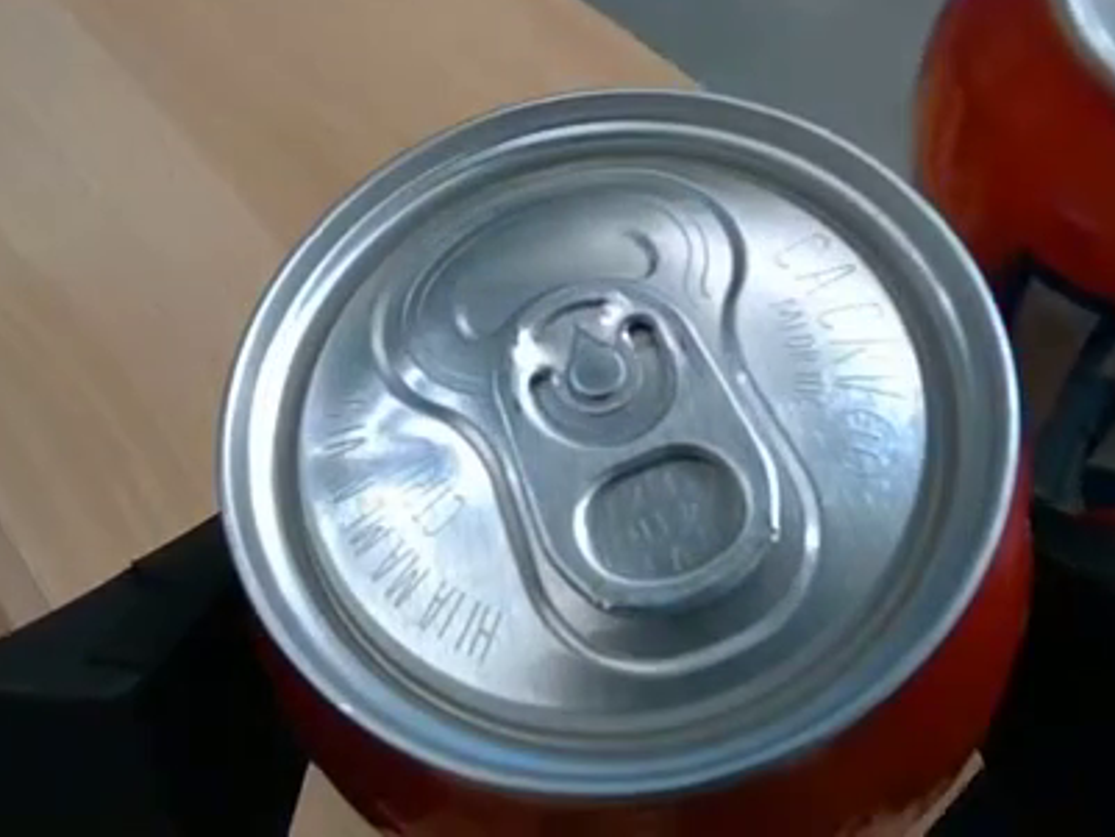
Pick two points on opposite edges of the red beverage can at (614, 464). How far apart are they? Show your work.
Physical span ~ 6.1 cm
Edges: (221, 464), (1019, 464)
Span in the image = 1019 - 221 = 798 px
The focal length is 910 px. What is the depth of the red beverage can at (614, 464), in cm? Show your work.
Depth = focal length * physical span / span in the image = 910 * 6.1 / 798 = 7.0 cm
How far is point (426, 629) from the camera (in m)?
0.064
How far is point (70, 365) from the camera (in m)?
0.217
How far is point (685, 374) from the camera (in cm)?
7.2
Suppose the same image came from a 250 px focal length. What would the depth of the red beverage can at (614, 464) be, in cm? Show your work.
Depth = focal length * physical span / span in the image = 250 * 6.1 / 798 = 1.9 cm
